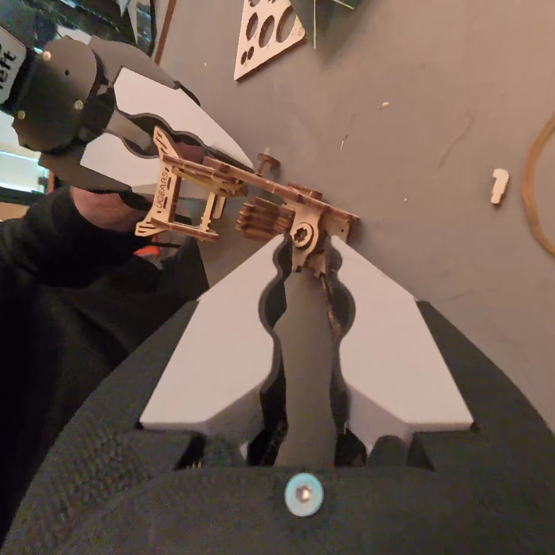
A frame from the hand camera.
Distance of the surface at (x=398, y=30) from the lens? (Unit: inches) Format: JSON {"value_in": 5.2}
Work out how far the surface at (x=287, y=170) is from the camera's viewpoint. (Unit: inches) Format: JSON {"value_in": 7.7}
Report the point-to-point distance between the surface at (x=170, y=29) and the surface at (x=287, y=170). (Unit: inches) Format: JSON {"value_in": 14.8}
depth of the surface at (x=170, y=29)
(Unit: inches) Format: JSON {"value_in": 16.9}
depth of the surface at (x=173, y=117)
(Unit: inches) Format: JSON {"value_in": 7.6}
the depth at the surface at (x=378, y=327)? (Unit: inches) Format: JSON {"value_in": 3.3}
